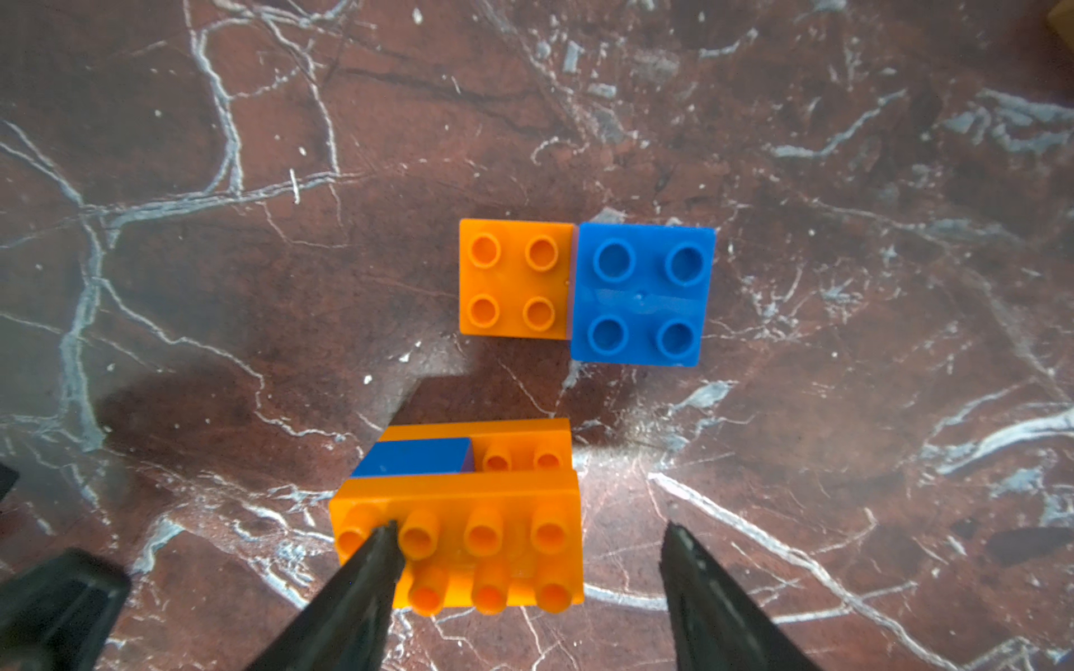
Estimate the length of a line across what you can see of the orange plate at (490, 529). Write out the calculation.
Real span ~ 6.2 cm
Edge pixels: (337, 547), (581, 540)
Apparent span = sqrt((581 - 337)**2 + (547 - 540)**2) = 244 px
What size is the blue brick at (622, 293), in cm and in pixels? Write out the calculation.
Real span ~ 3.2 cm
Edge pixels: (573, 291), (707, 298)
Apparent span = sqrt((707 - 573)**2 + (298 - 291)**2) = 134 px
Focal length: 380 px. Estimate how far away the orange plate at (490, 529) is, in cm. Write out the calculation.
Distance from the camera = focal length * real span / apparent span = 380 * 6.2 / 244 = 9.7 cm
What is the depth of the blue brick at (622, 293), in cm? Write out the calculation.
Distance from the camera = focal length * real span / apparent span = 380 * 3.2 / 134 = 9.1 cm
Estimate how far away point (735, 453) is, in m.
0.130
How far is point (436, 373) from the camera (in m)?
0.128
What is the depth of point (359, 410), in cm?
13.2
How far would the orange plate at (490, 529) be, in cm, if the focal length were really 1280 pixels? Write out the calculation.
Distance from the camera = focal length * real span / apparent span = 1280 * 6.2 / 244 = 32.5 cm
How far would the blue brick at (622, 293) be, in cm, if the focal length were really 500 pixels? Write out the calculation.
Distance from the camera = focal length * real span / apparent span = 500 * 3.2 / 134 = 11.9 cm
